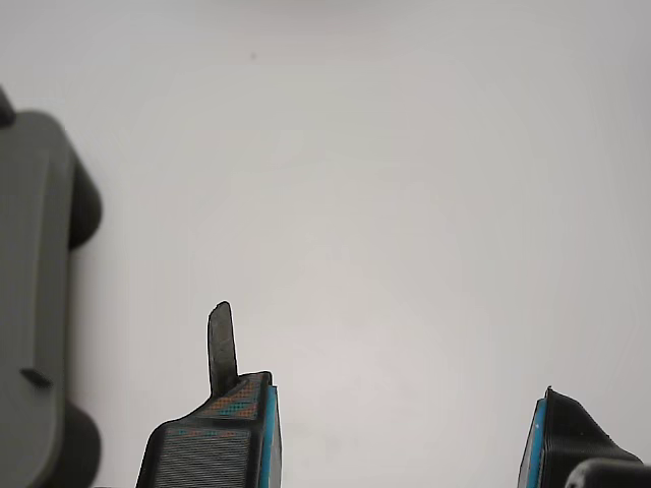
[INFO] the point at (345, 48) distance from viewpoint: 36.2 centimeters.
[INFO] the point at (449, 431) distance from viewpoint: 27.6 centimeters.
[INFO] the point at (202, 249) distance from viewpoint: 31.4 centimeters.
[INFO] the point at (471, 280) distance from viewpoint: 30.4 centimeters.
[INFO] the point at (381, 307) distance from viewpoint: 30.0 centimeters.
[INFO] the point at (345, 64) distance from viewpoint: 35.7 centimeters.
